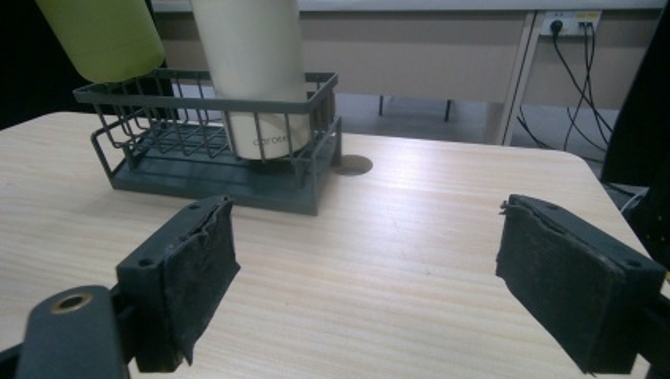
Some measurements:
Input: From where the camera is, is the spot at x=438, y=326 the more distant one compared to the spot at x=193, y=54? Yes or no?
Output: No.
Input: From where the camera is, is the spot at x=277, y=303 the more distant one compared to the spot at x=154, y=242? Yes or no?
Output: Yes.
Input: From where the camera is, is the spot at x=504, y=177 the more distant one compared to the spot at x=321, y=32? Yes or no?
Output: No.
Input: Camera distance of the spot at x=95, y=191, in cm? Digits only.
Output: 35.7
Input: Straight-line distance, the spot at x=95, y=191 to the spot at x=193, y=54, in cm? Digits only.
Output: 149.4
